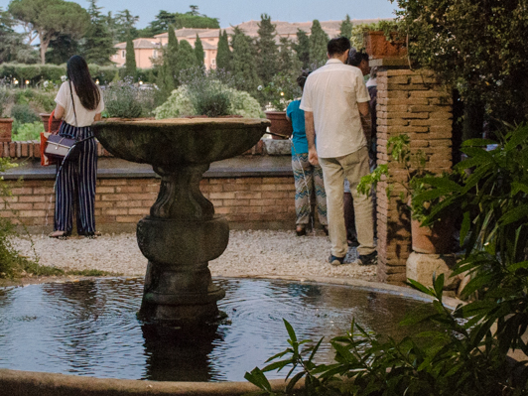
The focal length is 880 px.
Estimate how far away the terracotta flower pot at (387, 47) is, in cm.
688.7
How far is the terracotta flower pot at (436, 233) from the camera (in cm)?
651.2
